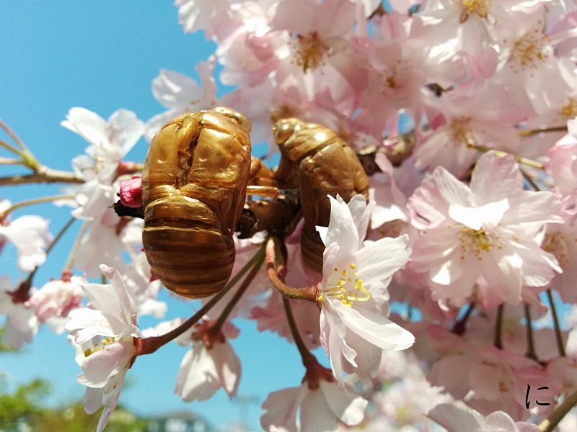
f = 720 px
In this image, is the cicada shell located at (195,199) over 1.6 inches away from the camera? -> Yes
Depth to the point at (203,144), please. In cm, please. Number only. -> 10.5
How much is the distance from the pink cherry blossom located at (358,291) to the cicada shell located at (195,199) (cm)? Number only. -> 3.6
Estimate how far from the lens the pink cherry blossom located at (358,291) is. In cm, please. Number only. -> 12.3
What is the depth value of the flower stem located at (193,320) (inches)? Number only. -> 4.9
